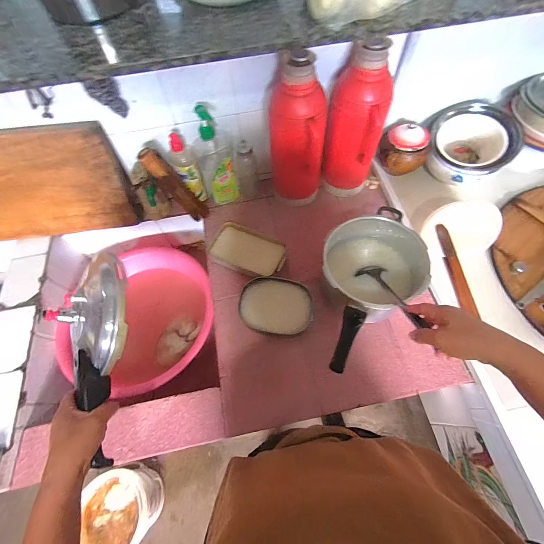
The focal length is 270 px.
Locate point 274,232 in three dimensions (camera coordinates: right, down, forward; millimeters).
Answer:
(7, -110, 769)

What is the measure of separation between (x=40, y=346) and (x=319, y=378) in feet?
2.177

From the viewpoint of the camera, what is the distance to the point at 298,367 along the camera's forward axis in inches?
23.94

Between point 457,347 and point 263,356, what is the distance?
382 millimetres

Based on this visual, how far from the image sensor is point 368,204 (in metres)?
0.798

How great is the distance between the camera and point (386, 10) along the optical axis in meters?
0.385

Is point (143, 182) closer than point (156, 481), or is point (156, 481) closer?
point (143, 182)

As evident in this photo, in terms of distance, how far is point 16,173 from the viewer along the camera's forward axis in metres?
0.630

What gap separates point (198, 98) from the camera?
629 mm

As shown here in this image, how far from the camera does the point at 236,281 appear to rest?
69.9cm

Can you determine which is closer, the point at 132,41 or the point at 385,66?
the point at 132,41

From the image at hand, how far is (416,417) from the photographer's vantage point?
41.86 inches

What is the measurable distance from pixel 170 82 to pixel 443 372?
33.70 inches

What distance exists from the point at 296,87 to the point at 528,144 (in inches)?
24.75

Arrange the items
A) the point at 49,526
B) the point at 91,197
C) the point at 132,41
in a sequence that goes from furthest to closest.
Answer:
the point at 91,197 > the point at 132,41 > the point at 49,526

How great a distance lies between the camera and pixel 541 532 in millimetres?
478

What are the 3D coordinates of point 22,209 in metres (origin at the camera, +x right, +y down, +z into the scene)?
(-0.622, -0.156, 0.687)

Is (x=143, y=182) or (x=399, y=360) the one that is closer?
(x=399, y=360)

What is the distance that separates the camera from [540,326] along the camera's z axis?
587 mm

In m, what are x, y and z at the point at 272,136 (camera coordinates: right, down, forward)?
(0.001, -0.336, 0.676)

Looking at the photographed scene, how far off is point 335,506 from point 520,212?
0.842 metres

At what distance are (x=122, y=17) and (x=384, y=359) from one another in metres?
0.783

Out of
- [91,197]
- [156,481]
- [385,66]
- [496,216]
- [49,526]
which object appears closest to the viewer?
[49,526]
